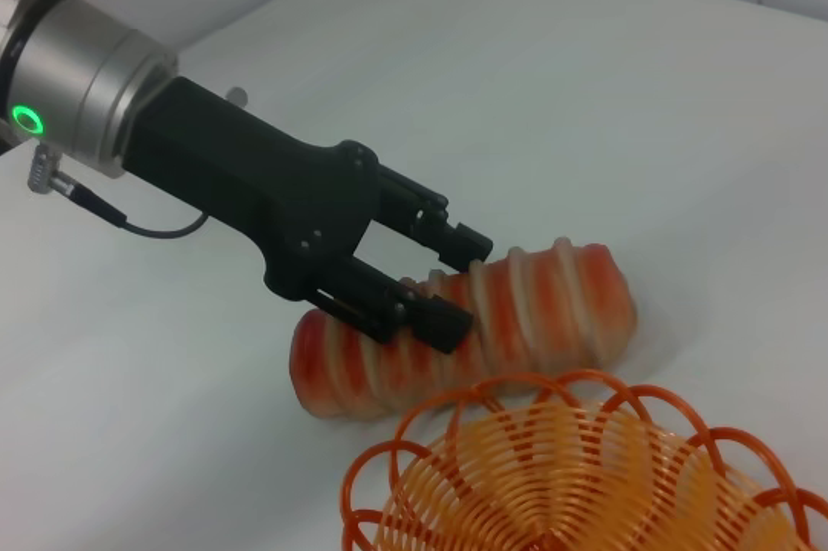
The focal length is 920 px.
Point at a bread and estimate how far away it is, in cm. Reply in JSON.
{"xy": [553, 300], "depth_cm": 37.1}
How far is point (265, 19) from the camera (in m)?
0.817
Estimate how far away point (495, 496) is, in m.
0.331
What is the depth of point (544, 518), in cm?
32.3
